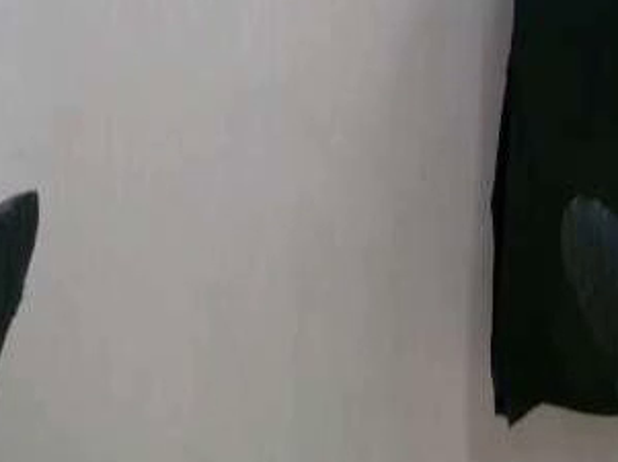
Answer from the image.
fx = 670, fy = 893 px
The camera is separated from pixel (183,454) by 22 inches.
The camera's distance to pixel (368,109) comes out to 19 inches.
From the viewpoint of this photo, pixel (103,218) is 19 inches away.
The Euclidean distance from pixel (183,454) to pixel (368,109) measures 10 inches.
Pixel (286,251) lies at roughly 20 inches from the camera.
The photo places pixel (409,111) at a depth of 19 inches.
From pixel (362,286) to pixel (103,218) it is 8 inches.
The camera's distance to pixel (298,5) comes out to 18 inches.
